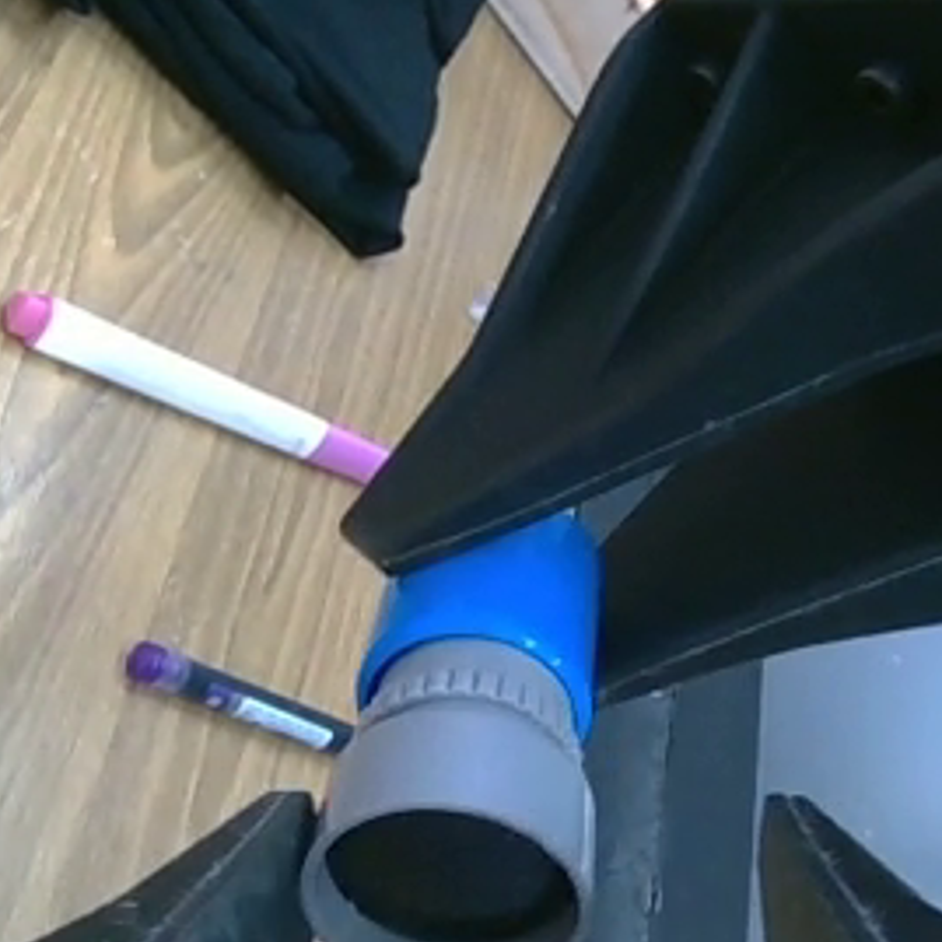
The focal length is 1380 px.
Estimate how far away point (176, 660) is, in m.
0.328
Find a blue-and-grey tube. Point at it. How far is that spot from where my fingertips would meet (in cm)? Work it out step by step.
Where the fingertips would meet: at (535, 831), depth: about 14.9 cm
Blue-and-grey tube: at (449, 870), depth: about 14.3 cm
Ahead = object depth - fingertip depth = 14.3 - 14.9 = -0.6 cm
Right of the fingertips: about -0.9 cm
Down from the fingertips: about 0.3 cm
Distance = sqrt(ahead^2 + right^2 + down^2) = sqrt((-0.6)^2 + (-0.9)^2 + 0.3^2) = 1.1 cm
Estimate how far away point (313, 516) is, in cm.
39.2
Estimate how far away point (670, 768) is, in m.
0.506
